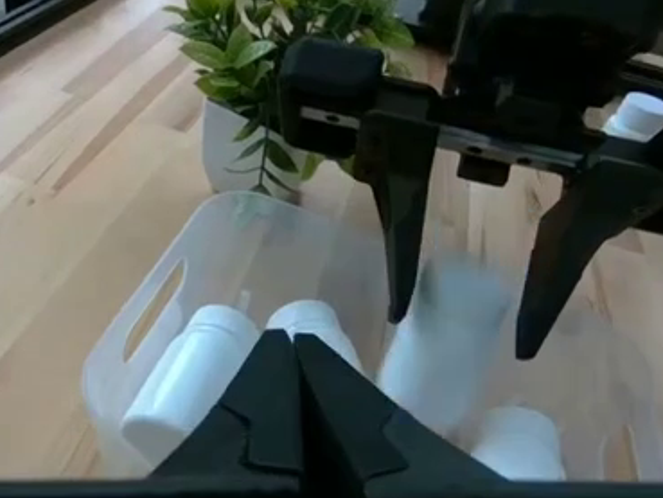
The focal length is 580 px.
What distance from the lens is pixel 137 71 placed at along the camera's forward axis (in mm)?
500

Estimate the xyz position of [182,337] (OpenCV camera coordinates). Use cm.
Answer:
(-6.7, 3.9, 25.3)

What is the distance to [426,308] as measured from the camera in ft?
0.823

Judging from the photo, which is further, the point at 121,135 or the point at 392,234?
the point at 121,135

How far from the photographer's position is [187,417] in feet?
0.735

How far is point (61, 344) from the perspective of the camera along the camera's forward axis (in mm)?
278

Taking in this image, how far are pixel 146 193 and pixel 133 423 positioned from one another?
0.199 meters

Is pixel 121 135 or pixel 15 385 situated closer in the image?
pixel 15 385

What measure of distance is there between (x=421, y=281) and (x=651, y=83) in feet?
1.895

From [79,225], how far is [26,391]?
121 mm

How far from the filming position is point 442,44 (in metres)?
0.687

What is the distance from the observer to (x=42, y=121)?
16.26 inches

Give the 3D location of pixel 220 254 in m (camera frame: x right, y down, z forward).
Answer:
(-0.057, 0.003, 0.289)

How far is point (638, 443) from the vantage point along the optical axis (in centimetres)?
33.0

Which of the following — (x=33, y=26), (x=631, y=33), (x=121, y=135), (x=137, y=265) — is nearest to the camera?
(x=631, y=33)

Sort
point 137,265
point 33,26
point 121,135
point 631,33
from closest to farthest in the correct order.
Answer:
point 631,33
point 137,265
point 121,135
point 33,26

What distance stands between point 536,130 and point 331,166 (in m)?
0.226

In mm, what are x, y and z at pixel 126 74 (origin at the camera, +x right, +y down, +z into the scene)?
(-179, -152, 491)

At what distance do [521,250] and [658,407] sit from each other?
0.130m

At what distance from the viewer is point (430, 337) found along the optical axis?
25.1 centimetres

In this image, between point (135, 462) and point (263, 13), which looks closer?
point (135, 462)

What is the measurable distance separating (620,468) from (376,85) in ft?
0.756

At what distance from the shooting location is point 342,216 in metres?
0.411
